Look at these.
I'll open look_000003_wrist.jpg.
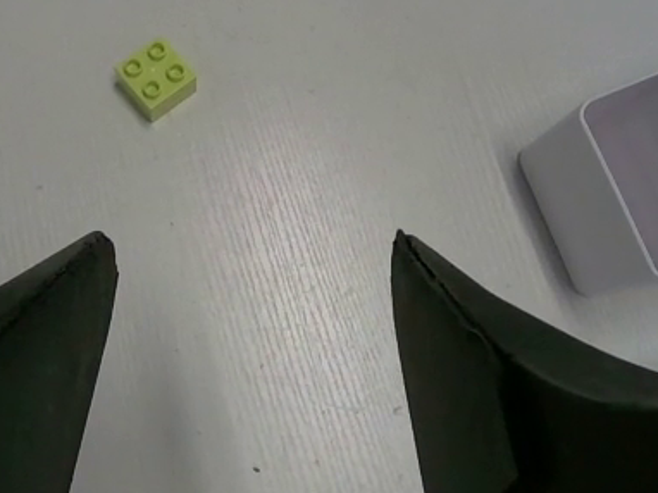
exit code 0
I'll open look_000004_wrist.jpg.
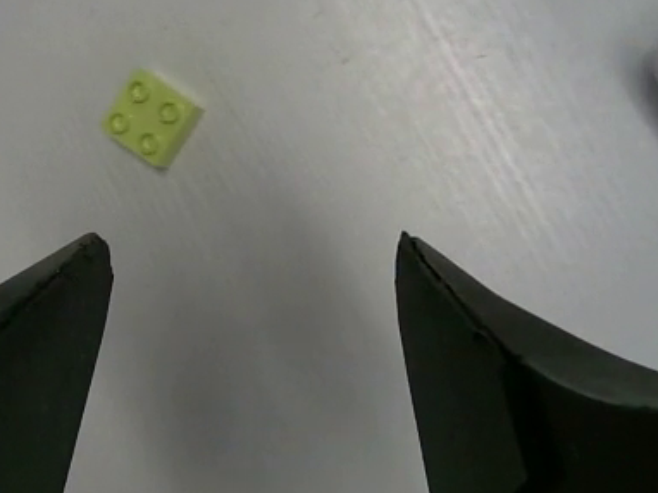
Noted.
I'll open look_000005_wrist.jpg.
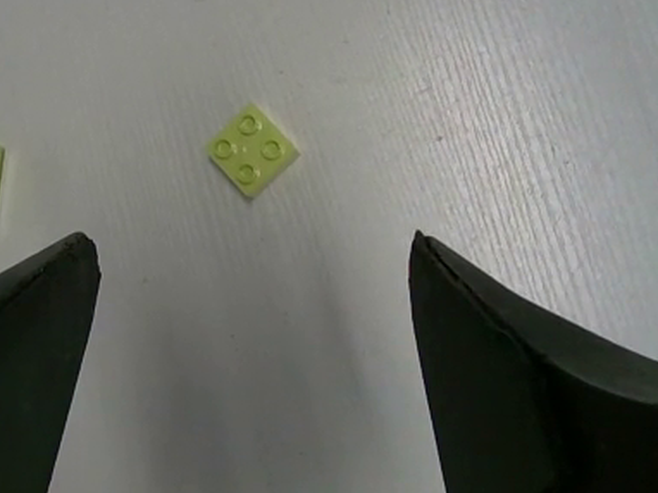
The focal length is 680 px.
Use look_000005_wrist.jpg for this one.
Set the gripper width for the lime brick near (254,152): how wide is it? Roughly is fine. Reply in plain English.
The width across the lime brick near (254,152) works out to 0.03 meters.
